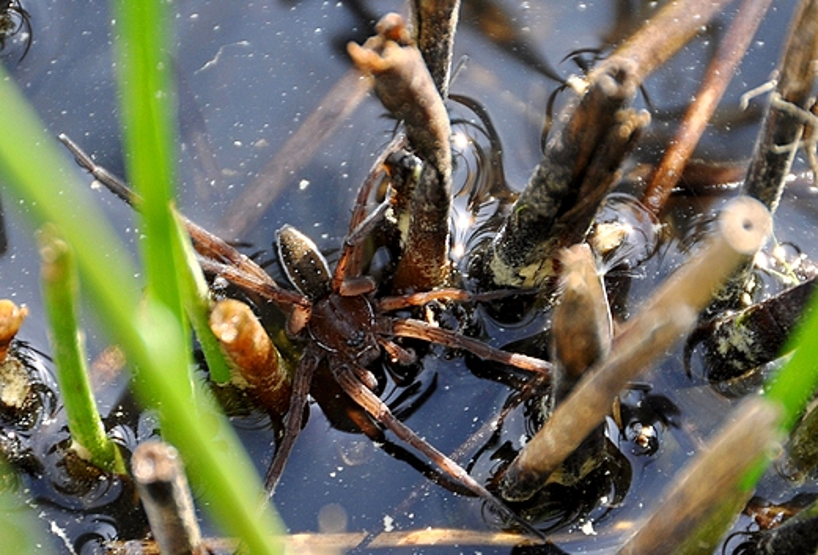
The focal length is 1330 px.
**Given the blade of grass near (73, 356) and the spider near (338, 324), return the one closer to the camera.**
The blade of grass

**Not the length, the width: how wide is the spider near (338, 324)? Measure in centimetres.**
4.2 cm

**Need the spider near (338, 324)'s length. Measure in centimetres.**
7.2 cm

